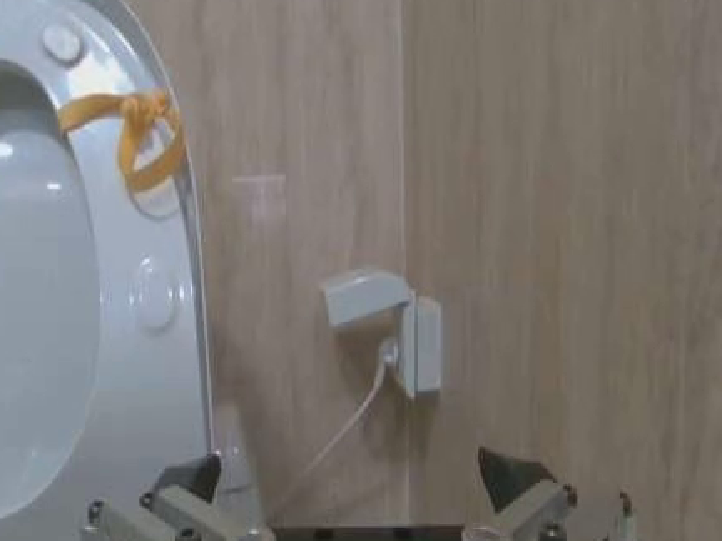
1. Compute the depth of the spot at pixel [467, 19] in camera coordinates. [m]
Around 0.651 metres.
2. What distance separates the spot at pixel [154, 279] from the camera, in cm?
Roughly 44.0 centimetres.
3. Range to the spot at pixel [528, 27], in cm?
Approximately 51.6 centimetres.
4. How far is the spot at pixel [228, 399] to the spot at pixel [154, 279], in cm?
My estimate is 32.2 centimetres.
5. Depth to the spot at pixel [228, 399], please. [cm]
I'd say 73.5 centimetres.
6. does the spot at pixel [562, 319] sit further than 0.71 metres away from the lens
No.
